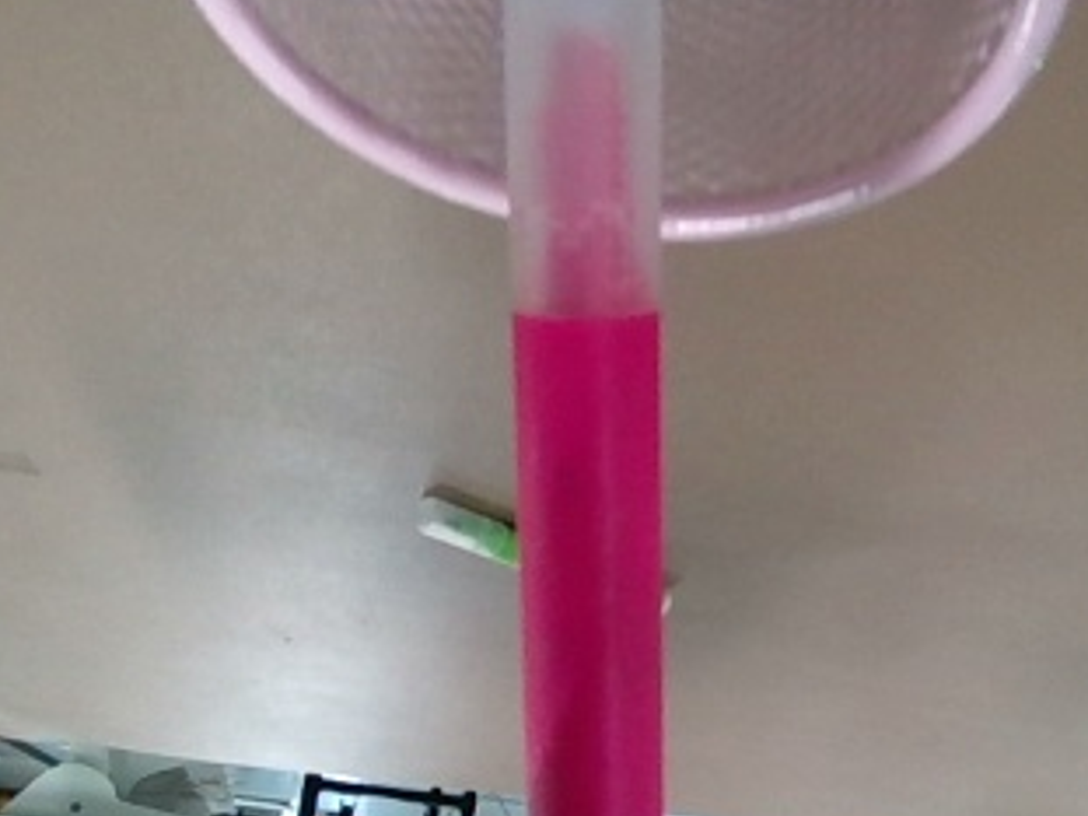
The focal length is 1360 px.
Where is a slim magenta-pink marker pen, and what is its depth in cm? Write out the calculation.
Pixel: (589, 513)
Edge pixels: (517, 535), (661, 536)
Size in pixels = sqrt((661 - 517)**2 + (536 - 535)**2) = 144 px
Actual size ~ 1.5 cm
Distance from the camera = focal length * actual size / size in pixels = 1360 * 1.5 / 144 = 14.2 cm
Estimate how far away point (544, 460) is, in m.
0.137
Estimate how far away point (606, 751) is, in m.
0.143
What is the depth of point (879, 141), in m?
0.180
